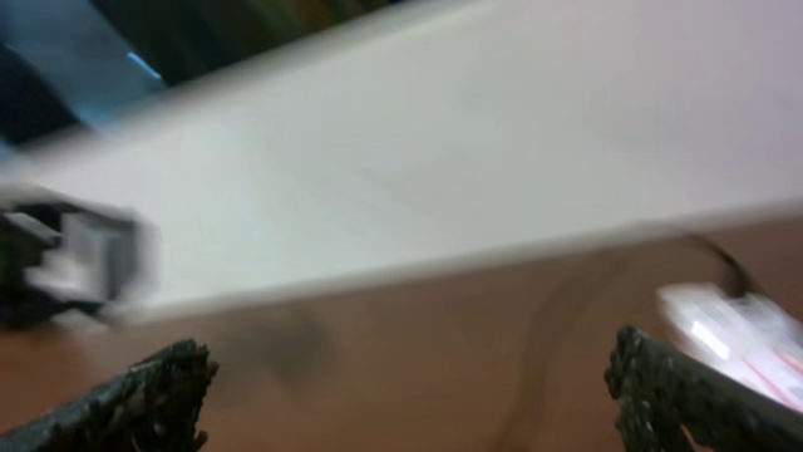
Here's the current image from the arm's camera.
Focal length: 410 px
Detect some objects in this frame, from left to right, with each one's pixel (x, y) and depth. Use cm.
1. black cable: [513, 435], 32.6 cm
2. white plastic package: [752, 340], 29.2 cm

